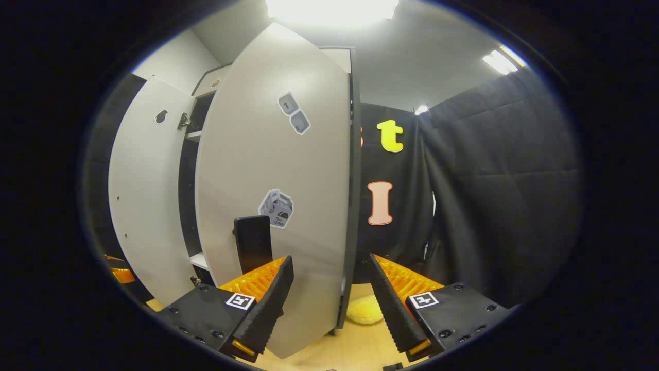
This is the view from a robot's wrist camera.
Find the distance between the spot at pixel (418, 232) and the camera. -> approx. 0.940 metres
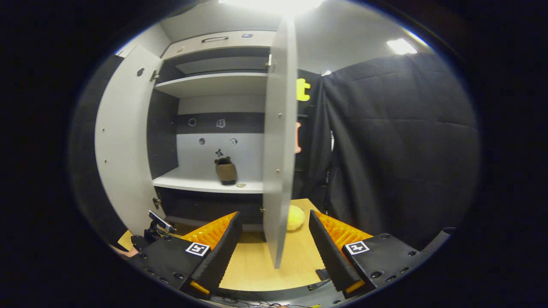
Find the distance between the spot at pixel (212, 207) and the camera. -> approx. 0.576 metres
